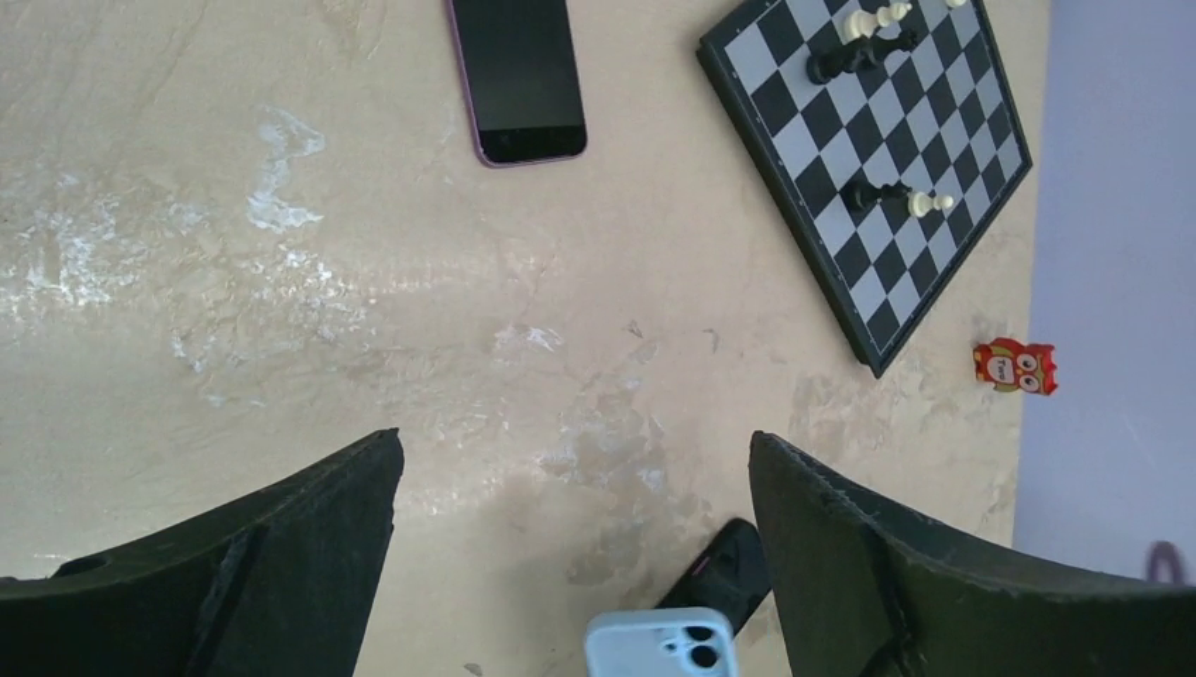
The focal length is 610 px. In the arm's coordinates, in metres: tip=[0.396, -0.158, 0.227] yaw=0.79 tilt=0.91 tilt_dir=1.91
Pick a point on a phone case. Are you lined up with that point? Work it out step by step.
Phone case: pixel (653, 642)
Where the gripper would land if lowered straight down: (396, 369)
Gap right in the picture ≈ 0.107 m
Gap up in the picture ≈ -0.138 m
Picture right, in the arm's axes = (cos(yaw), sin(yaw)) = (cos(0.79), sin(0.79)) = (0.704, 0.710)
Picture up, in the arm's axes = (-sin(yaw), cos(yaw)) = (-0.710, 0.704)
Move = gap right * picture right + gap up * picture up = 0.107 * (0.704, 0.710) + (-0.138) * (-0.710, 0.704) = (0.173, -0.021) m
Goal = tip + move = (0.396, -0.158) + (0.173, -0.021) = (0.569, -0.179) m
Length of the move = sqrt(0.173^2 + (-0.021)^2) = 0.174 m
Lined up (within 0.02 m)? 0.174 >= 0.02, so no
